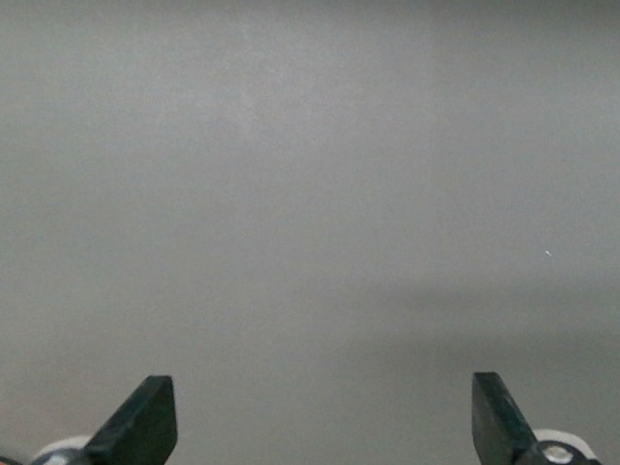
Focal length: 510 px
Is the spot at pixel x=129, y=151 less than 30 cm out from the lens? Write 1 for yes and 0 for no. 0
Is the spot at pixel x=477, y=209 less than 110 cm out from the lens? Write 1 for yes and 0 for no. 1
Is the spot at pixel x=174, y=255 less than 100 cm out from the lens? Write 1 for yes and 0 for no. 1
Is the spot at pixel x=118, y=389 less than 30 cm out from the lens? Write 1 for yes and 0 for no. 0
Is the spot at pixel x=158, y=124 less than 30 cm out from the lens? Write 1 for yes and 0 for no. 0
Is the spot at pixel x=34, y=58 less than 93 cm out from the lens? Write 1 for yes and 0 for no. 1
